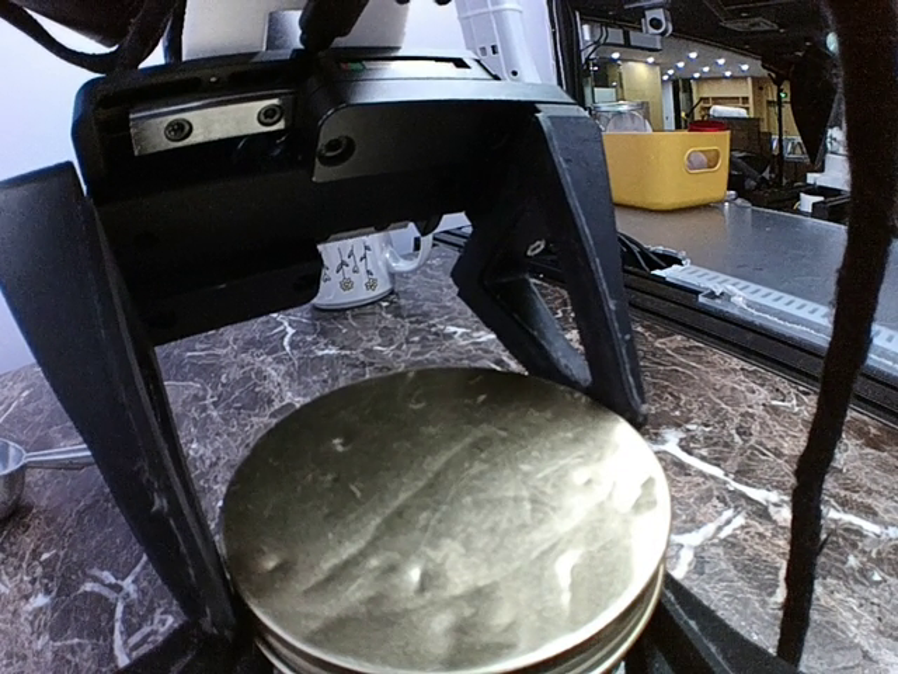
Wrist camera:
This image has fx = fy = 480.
> Exercise: find the lateral displacement from the fingertips to the metal scoop.
Left 0.216 m
> Tool tip moves 0.2 m along its heading. Still short of the metal scoop afterwards?
Nope
> How far laterally do the gripper fingers have to travel to be aligned with the white printed mug?
Left 0.070 m
> If I want the fingers aimed exactly at the lid at (431, 520), how do I shift them without going forward?
Left 0.003 m and up 0.030 m
